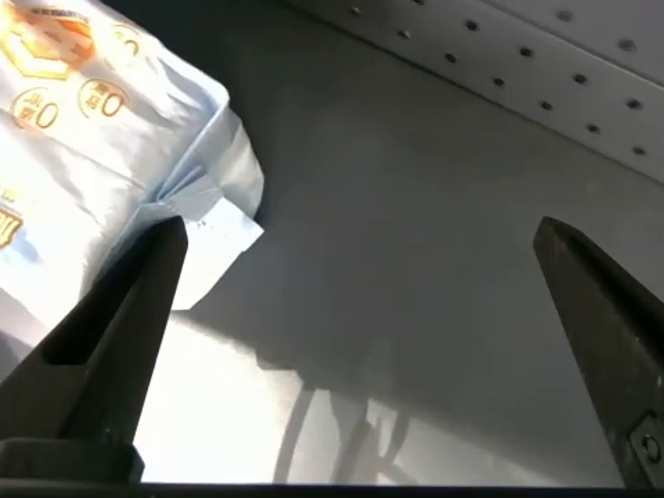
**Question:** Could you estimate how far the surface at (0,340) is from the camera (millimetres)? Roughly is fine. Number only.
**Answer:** 187

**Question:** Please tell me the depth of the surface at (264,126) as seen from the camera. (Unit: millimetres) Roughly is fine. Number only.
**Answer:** 216

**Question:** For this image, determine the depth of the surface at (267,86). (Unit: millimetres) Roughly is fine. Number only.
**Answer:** 220

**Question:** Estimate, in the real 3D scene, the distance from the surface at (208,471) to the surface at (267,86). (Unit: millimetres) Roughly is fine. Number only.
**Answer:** 175

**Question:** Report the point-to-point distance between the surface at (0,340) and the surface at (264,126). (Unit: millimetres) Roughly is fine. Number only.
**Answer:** 146

